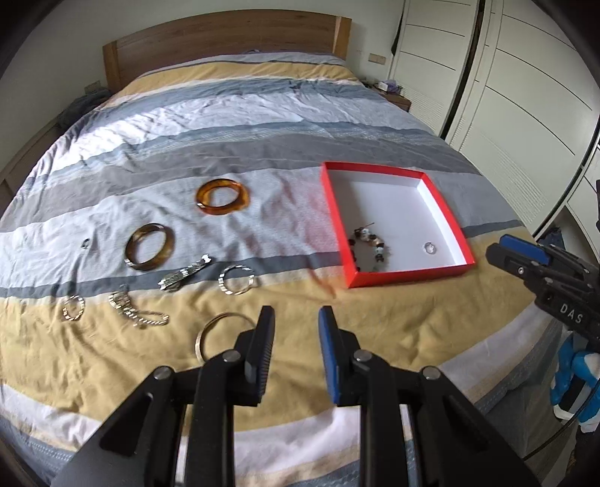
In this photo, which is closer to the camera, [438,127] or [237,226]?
[237,226]

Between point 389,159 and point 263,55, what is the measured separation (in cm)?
126.1

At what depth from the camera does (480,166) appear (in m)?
1.002

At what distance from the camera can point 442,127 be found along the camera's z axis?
120.2 centimetres

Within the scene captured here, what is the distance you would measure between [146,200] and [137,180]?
0.093 metres

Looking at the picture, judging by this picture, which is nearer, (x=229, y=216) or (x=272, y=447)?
(x=272, y=447)

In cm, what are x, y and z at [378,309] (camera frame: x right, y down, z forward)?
(9.1, 6.5, 24.1)

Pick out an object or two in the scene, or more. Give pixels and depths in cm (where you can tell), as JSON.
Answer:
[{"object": "small silver ring", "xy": [429, 247]}, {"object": "silver clip", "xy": [183, 274], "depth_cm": 25.4}, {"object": "brown bangle", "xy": [150, 252]}, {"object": "beaded bracelet", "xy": [369, 245]}, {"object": "chain", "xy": [137, 312]}, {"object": "silver hoop", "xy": [238, 284]}]

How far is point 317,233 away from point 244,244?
0.324 ft

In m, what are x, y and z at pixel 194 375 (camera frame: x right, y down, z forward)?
(-0.037, 0.045, 0.069)

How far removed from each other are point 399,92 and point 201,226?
6.585 feet

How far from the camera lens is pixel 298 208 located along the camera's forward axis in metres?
0.339

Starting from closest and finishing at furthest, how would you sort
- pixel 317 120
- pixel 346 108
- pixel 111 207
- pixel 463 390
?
pixel 463 390 → pixel 111 207 → pixel 317 120 → pixel 346 108

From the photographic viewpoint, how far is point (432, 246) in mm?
318

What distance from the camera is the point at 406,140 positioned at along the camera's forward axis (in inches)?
22.33

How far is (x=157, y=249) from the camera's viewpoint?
27.0 centimetres

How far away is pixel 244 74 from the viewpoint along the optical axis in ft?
3.122

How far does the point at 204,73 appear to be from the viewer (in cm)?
90.3
